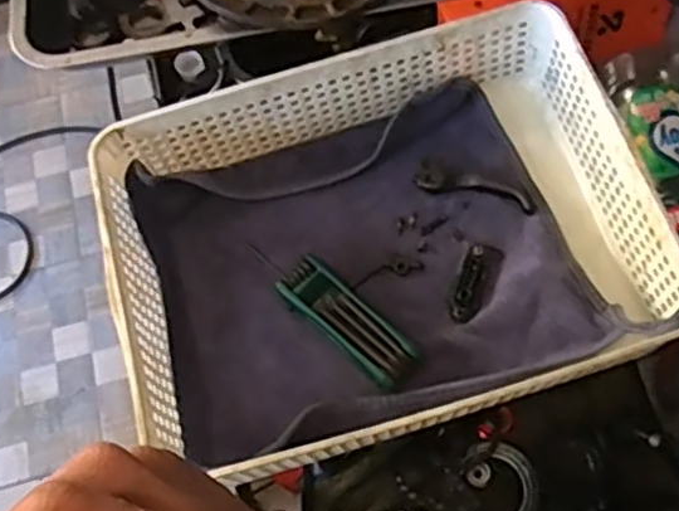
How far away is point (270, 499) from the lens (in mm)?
526

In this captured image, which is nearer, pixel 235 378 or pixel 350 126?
pixel 235 378

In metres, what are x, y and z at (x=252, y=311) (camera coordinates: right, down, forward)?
(-0.060, 0.039, 0.545)

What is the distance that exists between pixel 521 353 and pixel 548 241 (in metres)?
0.080

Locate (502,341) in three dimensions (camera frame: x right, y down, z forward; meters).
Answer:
(0.106, 0.056, 0.510)

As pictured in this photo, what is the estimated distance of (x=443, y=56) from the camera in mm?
544

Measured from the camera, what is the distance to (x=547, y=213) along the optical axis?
1.781 ft

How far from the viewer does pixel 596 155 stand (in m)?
0.521

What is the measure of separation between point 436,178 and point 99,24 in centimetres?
29.8

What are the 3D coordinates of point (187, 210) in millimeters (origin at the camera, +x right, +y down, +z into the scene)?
(-111, -33, 579)

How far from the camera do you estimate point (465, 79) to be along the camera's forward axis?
1.866 ft

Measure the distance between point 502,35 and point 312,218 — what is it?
186 millimetres

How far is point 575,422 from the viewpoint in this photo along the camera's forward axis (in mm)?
525

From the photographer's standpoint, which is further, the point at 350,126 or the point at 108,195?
the point at 350,126

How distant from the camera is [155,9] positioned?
2.052 feet

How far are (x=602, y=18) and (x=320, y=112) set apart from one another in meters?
0.222

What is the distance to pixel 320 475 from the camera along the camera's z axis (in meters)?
0.519

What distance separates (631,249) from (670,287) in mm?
48

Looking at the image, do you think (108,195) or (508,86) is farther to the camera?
(508,86)

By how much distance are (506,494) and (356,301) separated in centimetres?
15.8

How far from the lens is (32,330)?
1.513 m
